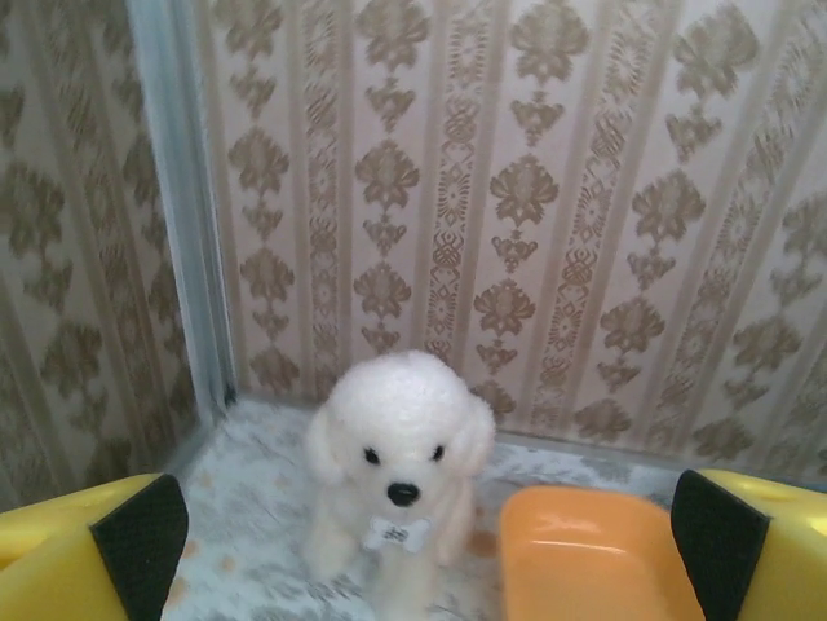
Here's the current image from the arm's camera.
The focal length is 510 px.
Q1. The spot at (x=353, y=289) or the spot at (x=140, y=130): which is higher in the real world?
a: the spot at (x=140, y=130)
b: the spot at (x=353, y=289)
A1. a

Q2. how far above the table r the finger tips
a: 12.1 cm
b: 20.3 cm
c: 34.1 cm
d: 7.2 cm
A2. c

